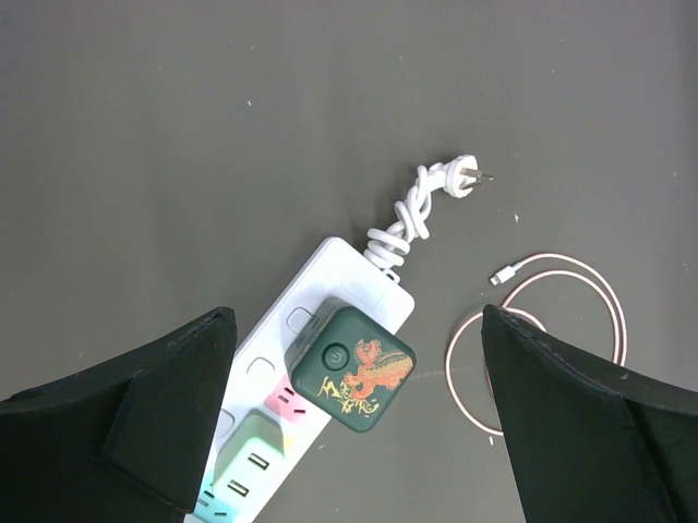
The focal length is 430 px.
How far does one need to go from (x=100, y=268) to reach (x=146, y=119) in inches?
4.20

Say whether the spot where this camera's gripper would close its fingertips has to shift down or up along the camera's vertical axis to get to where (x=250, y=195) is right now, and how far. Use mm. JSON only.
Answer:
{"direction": "up", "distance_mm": 67}

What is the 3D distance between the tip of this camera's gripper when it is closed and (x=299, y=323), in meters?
0.14

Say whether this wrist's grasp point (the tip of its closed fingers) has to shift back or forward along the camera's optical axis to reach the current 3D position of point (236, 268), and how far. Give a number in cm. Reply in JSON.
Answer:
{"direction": "forward", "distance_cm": 15.5}

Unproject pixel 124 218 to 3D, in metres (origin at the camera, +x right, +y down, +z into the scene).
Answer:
(-0.157, -0.030, 0.289)

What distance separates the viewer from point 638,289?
381 millimetres

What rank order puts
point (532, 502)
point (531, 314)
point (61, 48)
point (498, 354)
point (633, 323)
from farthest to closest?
point (633, 323) > point (531, 314) > point (61, 48) > point (498, 354) > point (532, 502)

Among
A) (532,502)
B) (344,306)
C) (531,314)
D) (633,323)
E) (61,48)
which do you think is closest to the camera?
(532,502)

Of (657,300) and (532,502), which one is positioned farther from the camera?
(657,300)

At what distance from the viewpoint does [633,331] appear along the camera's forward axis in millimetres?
380

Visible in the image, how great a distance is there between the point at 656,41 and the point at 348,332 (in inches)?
15.43

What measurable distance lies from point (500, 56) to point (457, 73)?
0.138 ft

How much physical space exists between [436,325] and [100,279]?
246 millimetres

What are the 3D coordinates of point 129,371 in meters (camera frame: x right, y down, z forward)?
(-0.048, 0.023, 0.090)

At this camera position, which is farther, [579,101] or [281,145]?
[579,101]

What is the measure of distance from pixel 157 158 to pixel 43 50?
3.82 inches

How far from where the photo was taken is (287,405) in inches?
11.13

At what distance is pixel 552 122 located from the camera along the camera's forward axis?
35.8 cm

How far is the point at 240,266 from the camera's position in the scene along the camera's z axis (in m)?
0.30

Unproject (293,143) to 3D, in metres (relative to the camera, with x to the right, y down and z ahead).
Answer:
(-0.044, -0.087, 0.312)

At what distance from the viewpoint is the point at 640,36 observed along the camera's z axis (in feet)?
1.23

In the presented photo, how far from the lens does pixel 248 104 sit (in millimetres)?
305

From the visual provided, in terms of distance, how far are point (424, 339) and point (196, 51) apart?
0.27 meters

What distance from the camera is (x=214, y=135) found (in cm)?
30.0

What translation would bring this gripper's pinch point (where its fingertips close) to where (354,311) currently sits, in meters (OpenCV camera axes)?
(-0.001, 0.008, 0.086)

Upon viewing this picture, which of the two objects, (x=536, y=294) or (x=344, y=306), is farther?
(x=536, y=294)

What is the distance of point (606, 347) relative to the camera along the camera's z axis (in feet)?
1.23
